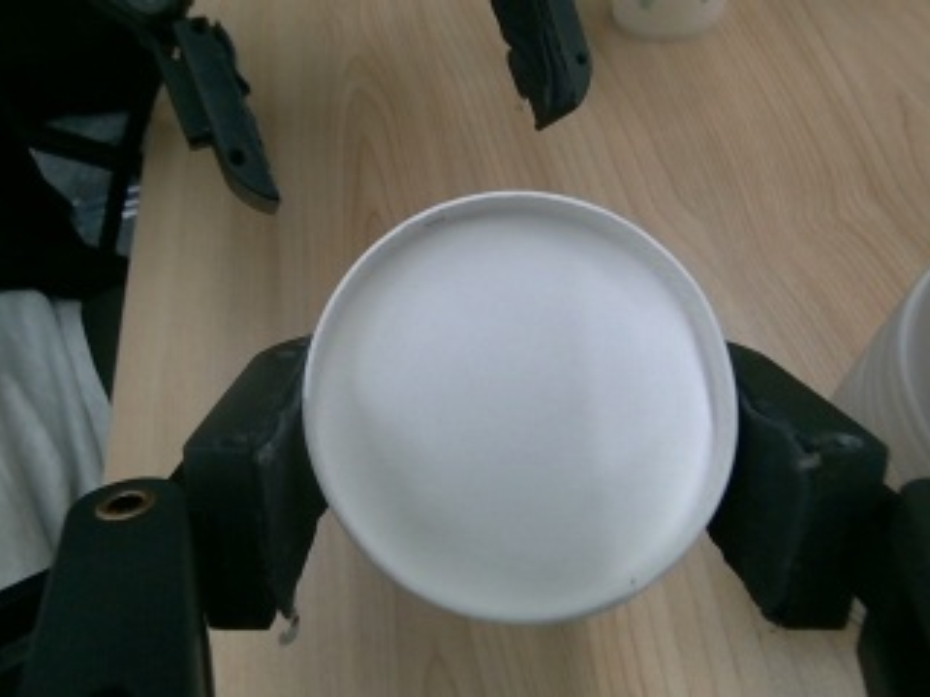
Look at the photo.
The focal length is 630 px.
gripper opening for the paper cup near (518, 393):
5cm
range to the paper cup near (518, 393):
7cm
